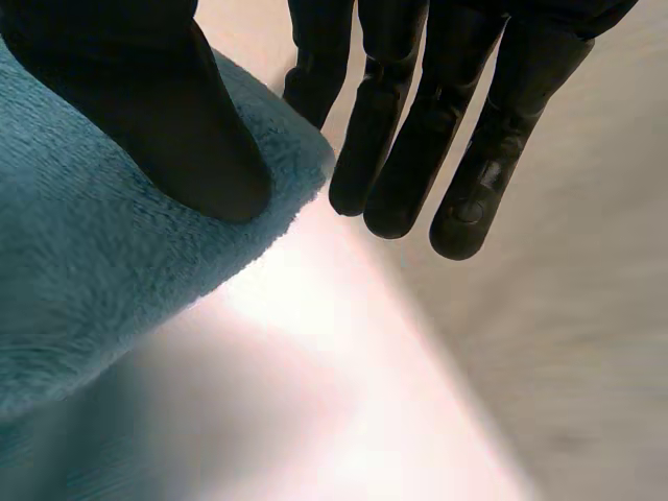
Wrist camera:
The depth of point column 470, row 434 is 0.460m.
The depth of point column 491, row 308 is 0.548m.
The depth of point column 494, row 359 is 0.536m.
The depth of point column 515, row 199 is 0.549m.
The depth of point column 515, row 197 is 0.550m.
